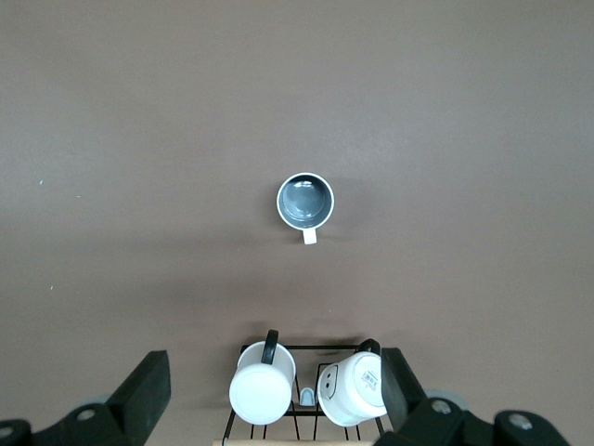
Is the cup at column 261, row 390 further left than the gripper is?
yes
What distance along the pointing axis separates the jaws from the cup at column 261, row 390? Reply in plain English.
30.5 cm from the fingertips.
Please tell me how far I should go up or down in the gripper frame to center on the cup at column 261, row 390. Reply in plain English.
It's 20.5 cm down.
